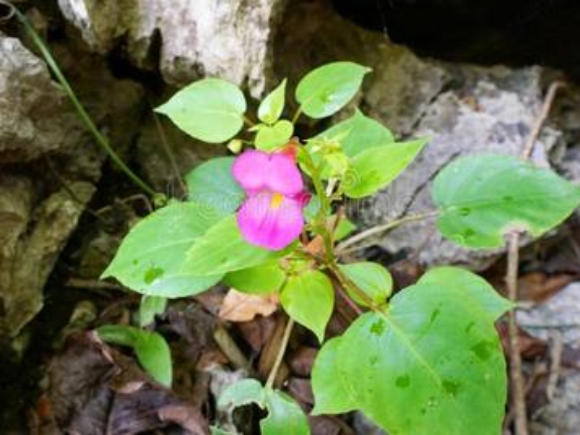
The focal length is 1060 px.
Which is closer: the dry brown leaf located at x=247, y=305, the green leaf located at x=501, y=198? green leaf
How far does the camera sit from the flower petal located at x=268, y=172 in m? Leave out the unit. 0.493
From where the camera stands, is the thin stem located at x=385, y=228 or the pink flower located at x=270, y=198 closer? pink flower
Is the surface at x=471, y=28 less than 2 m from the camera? yes
